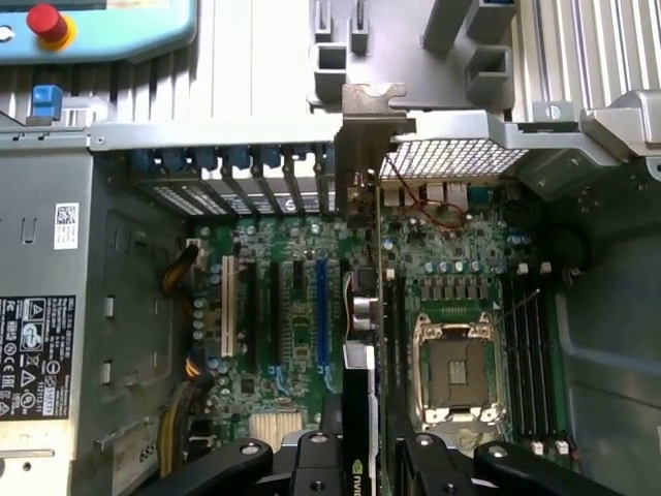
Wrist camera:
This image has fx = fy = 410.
> From where this photo was taken, how far away is the square silver empty CPU socket seen at (453, 372), in inches? Round it. Leave out the unit.
14
> From where this photo was taken, how far away is the surface at (307, 385), in inches? Round it. Leave out the unit.
14
> From where this photo was taken, how far away is the surface at (290, 313), in inches? Round it. Leave out the unit.
14
> From where this photo was taken, how far away is the surface at (253, 237), in inches? Round it. Leave out the unit.
15
> From where this photo was taken, how far away is the surface at (635, 233), in inches? Round it. Leave out the unit.
10
